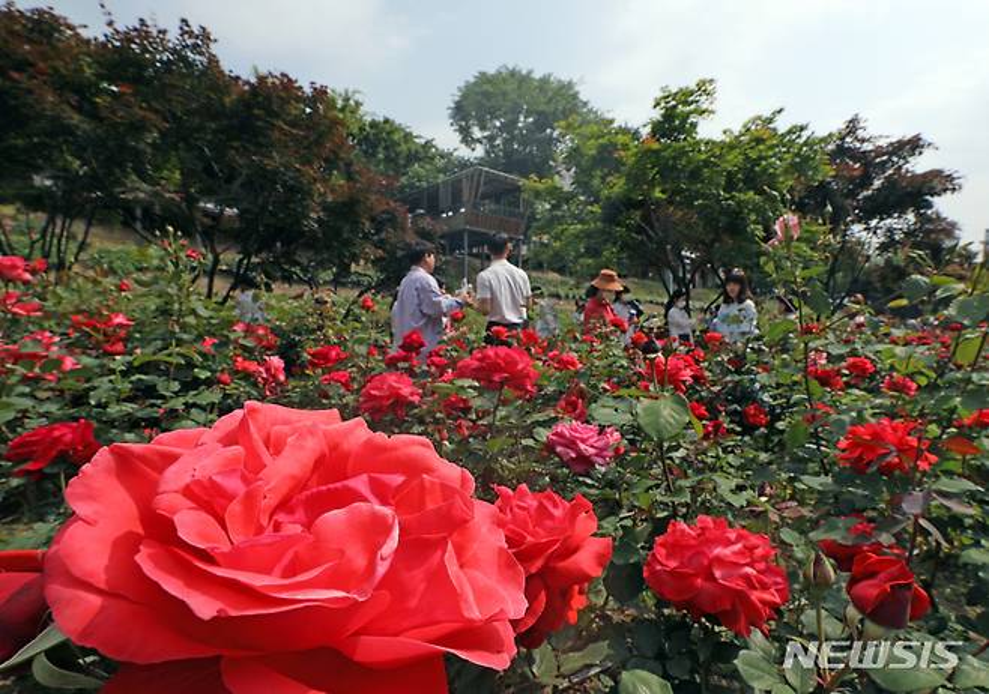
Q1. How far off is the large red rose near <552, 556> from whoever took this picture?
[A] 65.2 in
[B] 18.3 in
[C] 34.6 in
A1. B

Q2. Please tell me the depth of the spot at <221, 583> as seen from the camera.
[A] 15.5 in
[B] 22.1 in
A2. A

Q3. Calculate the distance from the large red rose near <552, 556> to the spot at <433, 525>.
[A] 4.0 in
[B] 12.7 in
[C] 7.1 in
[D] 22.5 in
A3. A

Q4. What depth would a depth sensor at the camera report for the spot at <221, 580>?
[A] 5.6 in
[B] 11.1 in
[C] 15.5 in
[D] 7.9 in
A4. C

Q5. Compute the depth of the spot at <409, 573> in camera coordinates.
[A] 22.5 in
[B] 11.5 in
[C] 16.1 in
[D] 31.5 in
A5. C

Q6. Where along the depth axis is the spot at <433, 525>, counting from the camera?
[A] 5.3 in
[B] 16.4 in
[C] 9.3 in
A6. B

